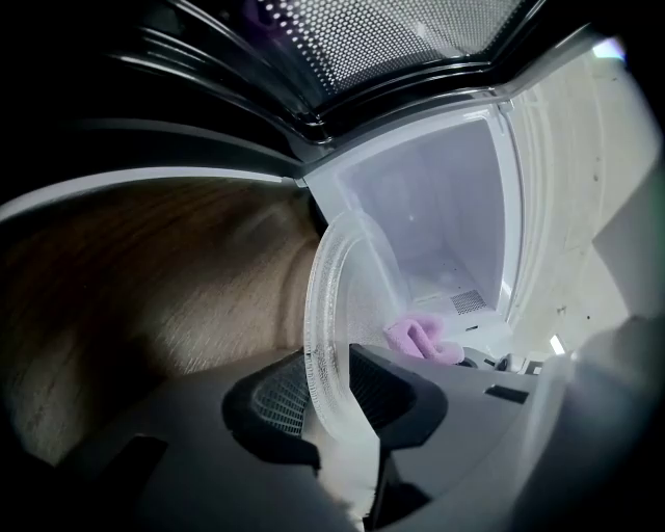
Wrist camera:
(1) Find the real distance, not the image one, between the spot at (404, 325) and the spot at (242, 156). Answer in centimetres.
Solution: 20.0
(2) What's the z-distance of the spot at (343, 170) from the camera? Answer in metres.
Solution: 0.149
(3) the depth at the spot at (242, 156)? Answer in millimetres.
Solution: 67
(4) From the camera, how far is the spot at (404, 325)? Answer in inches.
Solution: 6.2
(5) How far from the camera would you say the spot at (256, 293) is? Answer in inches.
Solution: 3.6
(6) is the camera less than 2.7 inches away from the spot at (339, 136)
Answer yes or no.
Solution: no
